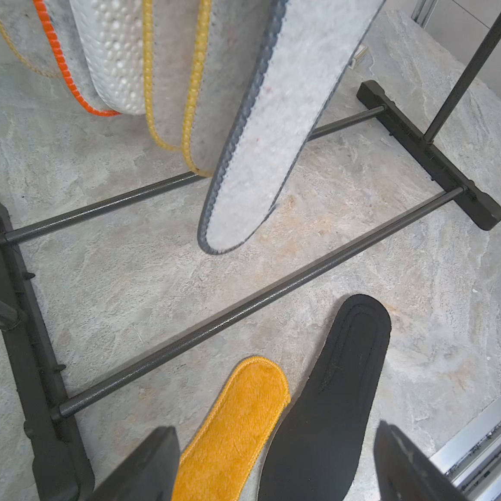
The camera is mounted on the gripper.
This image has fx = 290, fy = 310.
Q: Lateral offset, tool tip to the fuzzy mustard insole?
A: Approximately 2.0 inches left.
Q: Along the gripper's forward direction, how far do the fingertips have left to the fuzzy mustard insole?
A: 3.7 inches.
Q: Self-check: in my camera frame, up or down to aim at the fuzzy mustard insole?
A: Move down in the image.
